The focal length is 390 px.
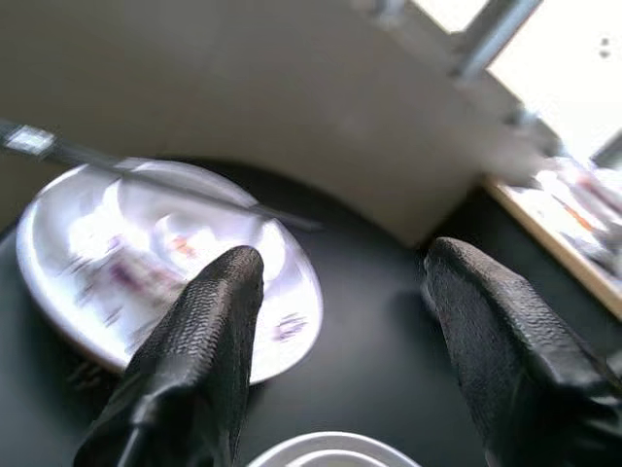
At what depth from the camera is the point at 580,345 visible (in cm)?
5.9

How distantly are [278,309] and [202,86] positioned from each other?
0.30 meters

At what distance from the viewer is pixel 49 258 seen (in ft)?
0.73

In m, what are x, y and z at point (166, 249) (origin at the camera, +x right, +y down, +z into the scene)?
(-0.108, 0.016, 0.292)

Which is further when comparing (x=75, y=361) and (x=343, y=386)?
(x=343, y=386)

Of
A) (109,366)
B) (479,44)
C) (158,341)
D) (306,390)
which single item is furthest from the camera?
(479,44)

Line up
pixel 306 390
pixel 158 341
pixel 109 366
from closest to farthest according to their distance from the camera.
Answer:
pixel 158 341 → pixel 109 366 → pixel 306 390

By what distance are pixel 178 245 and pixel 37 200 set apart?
9.6cm

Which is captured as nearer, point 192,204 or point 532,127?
point 192,204

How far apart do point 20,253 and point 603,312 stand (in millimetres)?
690

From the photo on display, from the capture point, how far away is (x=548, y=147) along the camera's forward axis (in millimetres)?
768

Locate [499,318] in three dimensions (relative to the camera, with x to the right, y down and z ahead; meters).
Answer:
(0.032, 0.015, 0.066)

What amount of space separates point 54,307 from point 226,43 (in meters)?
0.36

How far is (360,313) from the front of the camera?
16.80 inches

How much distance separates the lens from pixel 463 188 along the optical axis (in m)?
0.76

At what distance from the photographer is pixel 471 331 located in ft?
0.25

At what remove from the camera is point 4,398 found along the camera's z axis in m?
0.19

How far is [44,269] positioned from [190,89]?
1.067ft

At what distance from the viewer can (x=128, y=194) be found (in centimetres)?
29.4

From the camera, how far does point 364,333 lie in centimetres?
40.7

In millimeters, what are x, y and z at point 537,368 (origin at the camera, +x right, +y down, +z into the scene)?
(33, 20, 57)

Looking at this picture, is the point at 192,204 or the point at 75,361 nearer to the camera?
the point at 75,361

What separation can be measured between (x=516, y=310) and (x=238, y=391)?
51 mm
